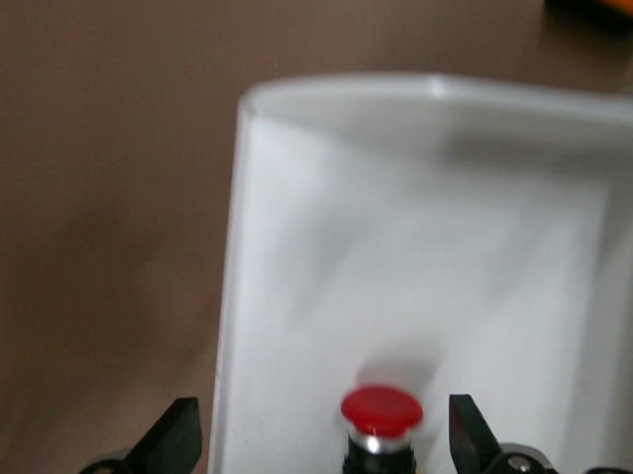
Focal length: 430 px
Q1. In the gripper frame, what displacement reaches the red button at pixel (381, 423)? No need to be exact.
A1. 0.03 meters right / 0.05 meters down / 0.07 meters forward

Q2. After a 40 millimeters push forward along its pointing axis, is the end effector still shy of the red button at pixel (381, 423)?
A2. yes

